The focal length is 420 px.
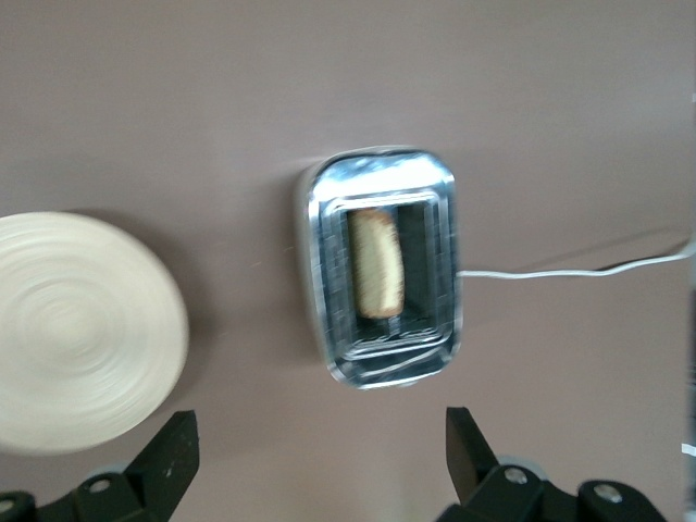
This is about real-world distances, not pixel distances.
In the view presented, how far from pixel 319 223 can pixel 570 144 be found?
1.506 ft

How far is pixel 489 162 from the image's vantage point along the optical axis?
24.52 inches

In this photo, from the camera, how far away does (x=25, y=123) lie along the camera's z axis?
50.3cm

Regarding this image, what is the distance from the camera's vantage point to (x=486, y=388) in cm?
68.9

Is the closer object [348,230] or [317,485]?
[348,230]

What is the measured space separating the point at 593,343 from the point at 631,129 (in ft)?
1.158

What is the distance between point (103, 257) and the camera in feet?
1.701

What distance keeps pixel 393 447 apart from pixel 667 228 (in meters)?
0.586

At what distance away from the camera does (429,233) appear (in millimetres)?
436

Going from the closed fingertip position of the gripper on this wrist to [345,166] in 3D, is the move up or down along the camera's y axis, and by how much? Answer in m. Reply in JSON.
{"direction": "up", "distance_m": 0.152}

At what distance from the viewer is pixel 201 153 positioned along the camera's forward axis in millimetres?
545

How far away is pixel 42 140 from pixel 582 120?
74.6 centimetres

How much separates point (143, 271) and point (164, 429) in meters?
0.425

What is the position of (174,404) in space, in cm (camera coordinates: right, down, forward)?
(-25.1, 20.1, 59.6)

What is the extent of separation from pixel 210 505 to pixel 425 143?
0.626 metres

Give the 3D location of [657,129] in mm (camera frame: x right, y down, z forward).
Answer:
(491, -213, 667)

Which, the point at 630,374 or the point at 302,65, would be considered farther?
the point at 630,374

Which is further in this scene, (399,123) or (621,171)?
(621,171)

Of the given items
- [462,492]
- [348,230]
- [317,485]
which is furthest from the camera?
[317,485]

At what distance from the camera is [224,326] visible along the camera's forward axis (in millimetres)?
590

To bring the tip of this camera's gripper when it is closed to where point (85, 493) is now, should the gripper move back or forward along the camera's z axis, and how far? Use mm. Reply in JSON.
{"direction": "back", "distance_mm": 63}

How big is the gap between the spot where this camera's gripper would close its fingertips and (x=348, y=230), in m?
0.282

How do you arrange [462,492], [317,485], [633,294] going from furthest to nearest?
[633,294], [317,485], [462,492]

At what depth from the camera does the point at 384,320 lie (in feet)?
1.493

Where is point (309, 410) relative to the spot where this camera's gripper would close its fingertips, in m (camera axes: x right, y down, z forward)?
(-0.051, 0.163, 0.471)

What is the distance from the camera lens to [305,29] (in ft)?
1.783

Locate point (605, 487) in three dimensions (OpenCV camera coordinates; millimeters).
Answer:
(58, 51, 94)
